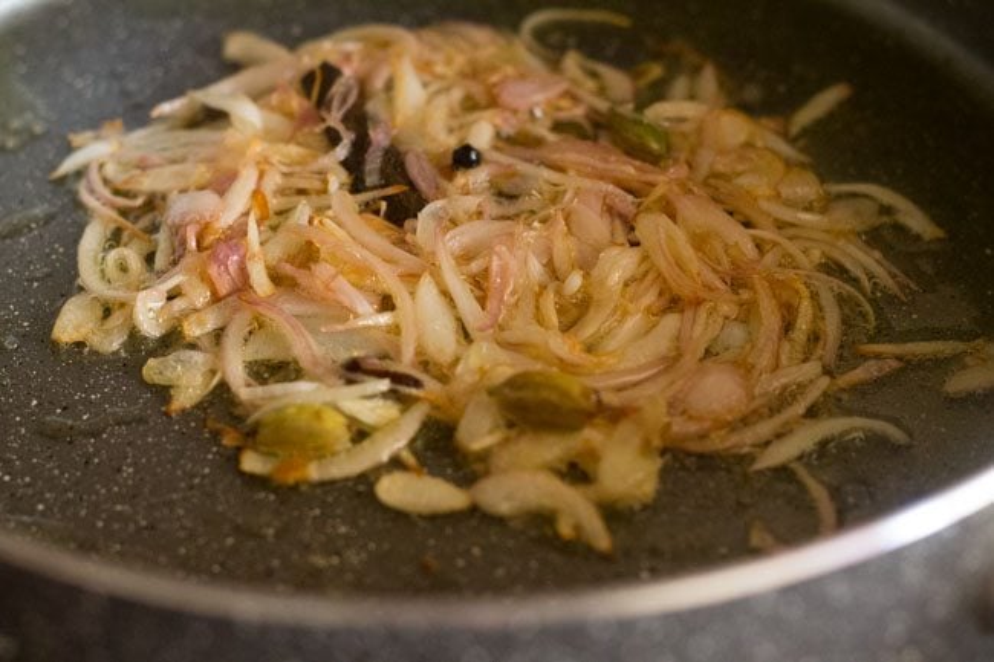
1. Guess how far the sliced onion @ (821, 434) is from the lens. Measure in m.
approximately 0.258m
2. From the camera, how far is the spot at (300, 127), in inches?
approximately 12.2in
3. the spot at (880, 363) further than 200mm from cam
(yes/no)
yes
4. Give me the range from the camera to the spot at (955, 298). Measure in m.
approximately 0.284m
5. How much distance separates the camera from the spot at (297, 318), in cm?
approximately 27.1cm
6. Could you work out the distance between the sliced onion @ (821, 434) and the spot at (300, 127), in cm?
approximately 11.2cm
